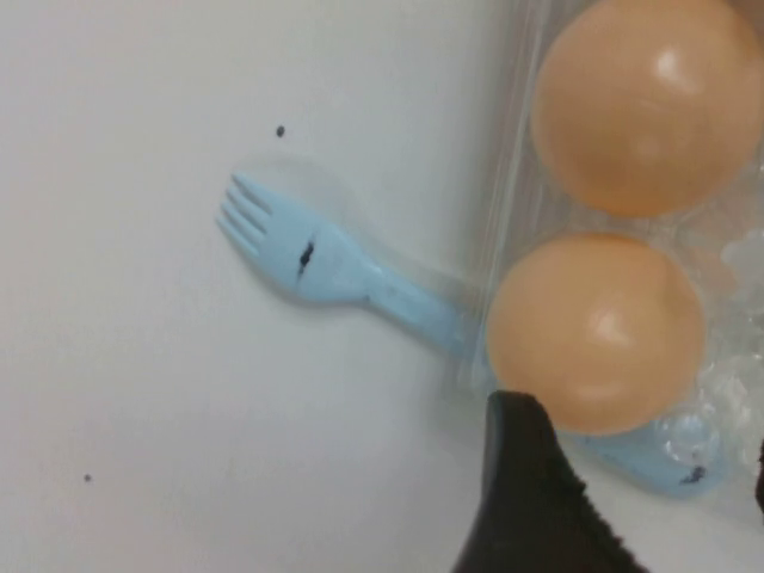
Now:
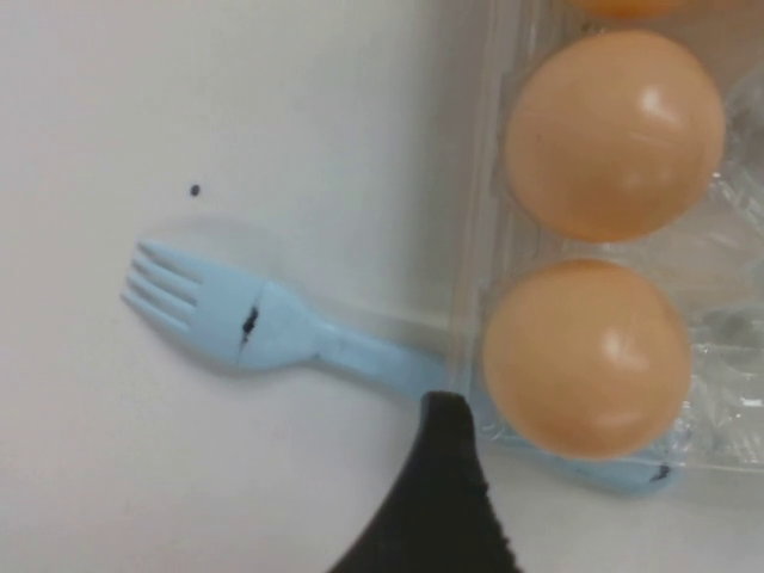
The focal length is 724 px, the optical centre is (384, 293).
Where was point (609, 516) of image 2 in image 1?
[643, 512]
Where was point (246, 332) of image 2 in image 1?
[303, 264]
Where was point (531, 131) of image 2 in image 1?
[553, 91]
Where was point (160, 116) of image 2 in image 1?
[261, 60]
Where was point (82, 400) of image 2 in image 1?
[177, 306]
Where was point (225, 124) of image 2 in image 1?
[313, 72]
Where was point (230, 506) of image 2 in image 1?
[284, 423]
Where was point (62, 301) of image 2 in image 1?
[170, 218]
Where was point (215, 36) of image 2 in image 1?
out of view
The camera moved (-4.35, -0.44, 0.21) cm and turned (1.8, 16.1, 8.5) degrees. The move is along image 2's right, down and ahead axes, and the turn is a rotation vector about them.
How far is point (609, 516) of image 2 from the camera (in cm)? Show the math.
Same point in image 1: (643, 512)
Lens distortion: small
With the camera's turn undone = (643, 512) rotated by (-1.8, -16.1, -8.5) degrees = (460, 498)
Shift in x = 460 - 609 = -149 px
Pixels from centre = 460 - 384 = 76 px
Depth = (focal length · move right - pixels from centre · move ahead) / shift = (724 · (-4.35) - 76 · 0.21) / (-149) = (-3149.4 - 15.96) / (-149) = -3165.36 / (-149) = 21.2 cm
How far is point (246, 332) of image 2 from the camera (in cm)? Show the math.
Same point in image 1: (303, 264)
Lens distortion: small
With the camera's turn undone = (303, 264) rotated by (-1.8, -16.1, -8.5) degrees = (83, 315)
Shift in x = 83 - 246 = -163 px
Pixels from centre = 83 - 384 = -301 px
Depth = (focal length · move right - pixels from centre · move ahead) / shift = (724 · (-4.35) - (-301) · 0.21) / (-163) = (-3149.4 - (-63.21)) / (-163) = -3086.19 / (-163) = 18.9 cm
